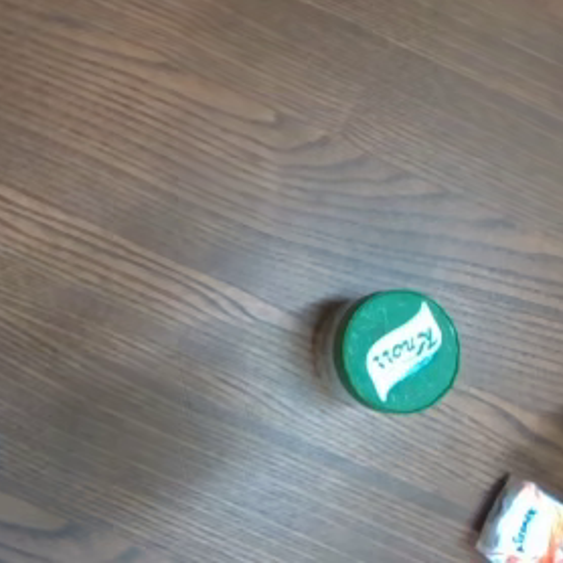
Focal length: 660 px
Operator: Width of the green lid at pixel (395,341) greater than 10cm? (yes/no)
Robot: No.
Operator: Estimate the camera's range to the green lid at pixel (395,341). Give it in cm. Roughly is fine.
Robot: 35cm.
